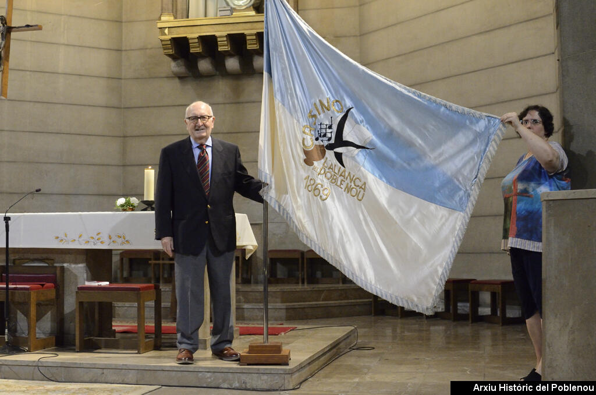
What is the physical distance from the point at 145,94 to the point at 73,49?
1.12 meters

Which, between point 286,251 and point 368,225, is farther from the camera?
point 286,251

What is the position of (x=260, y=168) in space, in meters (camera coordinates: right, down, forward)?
(-0.23, -0.18, 4.01)

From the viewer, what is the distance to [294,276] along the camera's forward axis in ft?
28.2

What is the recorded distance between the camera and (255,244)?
4898mm

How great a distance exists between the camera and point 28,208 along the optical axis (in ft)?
27.7

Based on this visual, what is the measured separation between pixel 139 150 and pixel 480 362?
19.6ft

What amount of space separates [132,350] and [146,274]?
4230 mm

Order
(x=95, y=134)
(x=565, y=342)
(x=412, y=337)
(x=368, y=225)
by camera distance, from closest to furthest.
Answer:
(x=565, y=342) < (x=368, y=225) < (x=412, y=337) < (x=95, y=134)

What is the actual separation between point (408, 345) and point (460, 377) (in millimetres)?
1391

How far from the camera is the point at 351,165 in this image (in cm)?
382

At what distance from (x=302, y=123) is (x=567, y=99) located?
1503mm

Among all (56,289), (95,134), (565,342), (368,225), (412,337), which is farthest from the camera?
(95,134)

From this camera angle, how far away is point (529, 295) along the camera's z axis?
3.52 m

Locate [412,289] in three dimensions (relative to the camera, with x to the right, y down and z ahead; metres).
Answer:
(0.64, 0.51, 3.58)

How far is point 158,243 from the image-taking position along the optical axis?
14.7ft

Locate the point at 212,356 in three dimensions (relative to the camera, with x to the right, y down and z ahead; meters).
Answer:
(-0.56, 1.04, 4.26)

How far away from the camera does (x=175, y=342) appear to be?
16.5ft

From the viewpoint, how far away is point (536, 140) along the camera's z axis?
332 cm

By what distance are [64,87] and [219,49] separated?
2.20 m

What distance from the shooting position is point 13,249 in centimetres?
490

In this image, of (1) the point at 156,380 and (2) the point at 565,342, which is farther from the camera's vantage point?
(1) the point at 156,380

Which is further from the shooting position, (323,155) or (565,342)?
(323,155)
